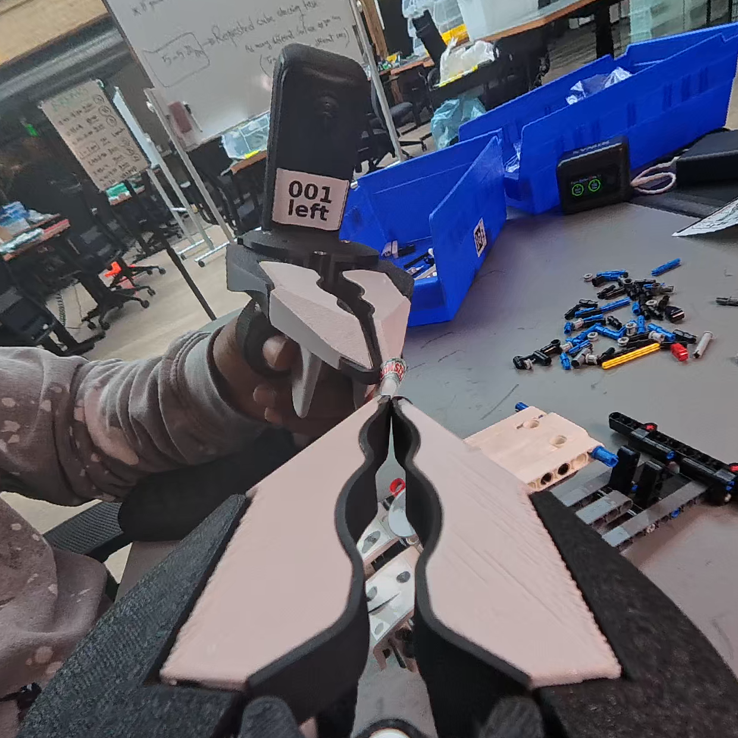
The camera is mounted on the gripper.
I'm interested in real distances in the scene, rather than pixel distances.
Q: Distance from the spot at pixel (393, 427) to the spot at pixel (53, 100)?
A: ~242.4 cm
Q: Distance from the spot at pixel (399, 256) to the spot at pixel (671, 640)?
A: ~68.9 cm
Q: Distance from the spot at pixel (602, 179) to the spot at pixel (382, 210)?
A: ~30.2 cm
